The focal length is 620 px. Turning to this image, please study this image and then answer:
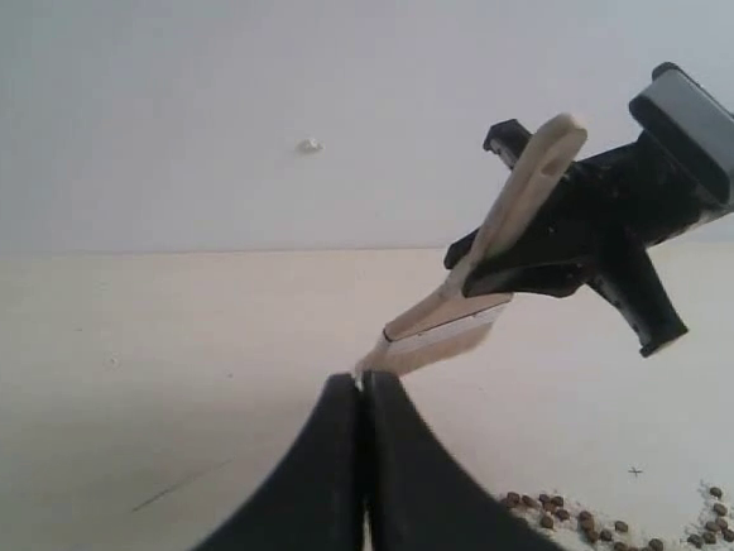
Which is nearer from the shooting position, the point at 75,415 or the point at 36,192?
the point at 75,415

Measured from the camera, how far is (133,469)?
39.0 centimetres

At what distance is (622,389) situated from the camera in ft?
1.73

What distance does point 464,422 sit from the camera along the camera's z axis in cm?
46.6

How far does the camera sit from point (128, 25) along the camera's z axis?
1.852ft

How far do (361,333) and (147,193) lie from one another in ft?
0.91

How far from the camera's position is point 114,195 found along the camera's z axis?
0.64 metres

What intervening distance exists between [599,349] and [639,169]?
1.059 ft

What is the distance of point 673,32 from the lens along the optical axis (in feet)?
2.30

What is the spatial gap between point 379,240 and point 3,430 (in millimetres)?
446

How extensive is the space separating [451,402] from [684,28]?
52.1 cm

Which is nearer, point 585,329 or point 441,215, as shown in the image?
point 585,329

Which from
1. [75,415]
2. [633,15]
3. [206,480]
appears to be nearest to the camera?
[206,480]

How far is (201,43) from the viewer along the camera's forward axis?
58.9cm

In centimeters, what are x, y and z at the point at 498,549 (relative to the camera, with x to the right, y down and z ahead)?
(1.3, 2.7, 6.4)

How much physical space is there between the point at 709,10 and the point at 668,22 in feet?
0.16

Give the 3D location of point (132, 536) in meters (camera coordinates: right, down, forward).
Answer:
(-0.129, 0.143, 0.346)

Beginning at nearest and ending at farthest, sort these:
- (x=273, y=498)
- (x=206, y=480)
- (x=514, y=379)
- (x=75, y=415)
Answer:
(x=273, y=498) → (x=206, y=480) → (x=75, y=415) → (x=514, y=379)

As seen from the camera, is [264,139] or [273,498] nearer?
[273,498]

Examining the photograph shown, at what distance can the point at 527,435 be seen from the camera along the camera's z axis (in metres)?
0.46

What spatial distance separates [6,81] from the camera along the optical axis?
56.1 cm

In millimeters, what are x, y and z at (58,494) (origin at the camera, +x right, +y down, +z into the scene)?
(-179, 127, 366)

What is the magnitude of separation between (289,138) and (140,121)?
0.492 feet
